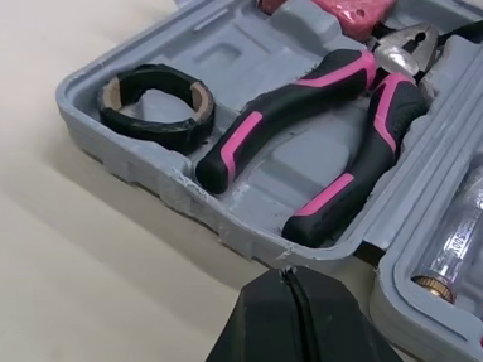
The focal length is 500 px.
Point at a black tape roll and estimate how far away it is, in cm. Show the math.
Location: (182, 135)
Edge pixels: (102, 87), (213, 121)
Apparent span = √((213 - 102)² + (121 - 87)²) = 116 px
True span ≈ 4.4 cm
Distance = focal length × true span / apparent span = 500 × 4.4 / 116 = 19.0 cm
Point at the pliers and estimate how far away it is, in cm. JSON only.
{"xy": [347, 72], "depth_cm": 20.2}
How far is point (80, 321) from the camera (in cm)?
14.7
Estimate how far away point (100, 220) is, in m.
0.170
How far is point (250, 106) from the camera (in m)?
0.183
